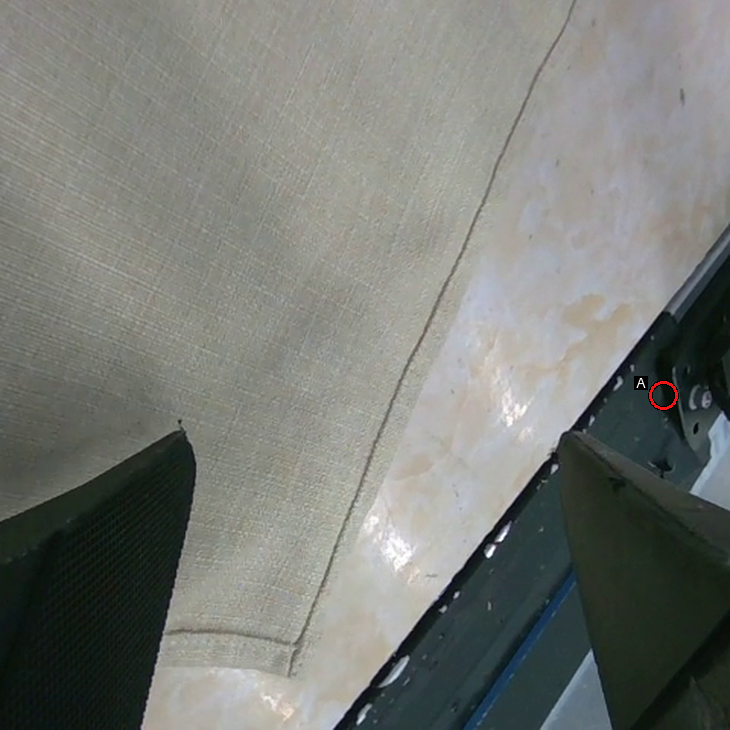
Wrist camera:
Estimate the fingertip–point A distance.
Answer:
22.9 cm
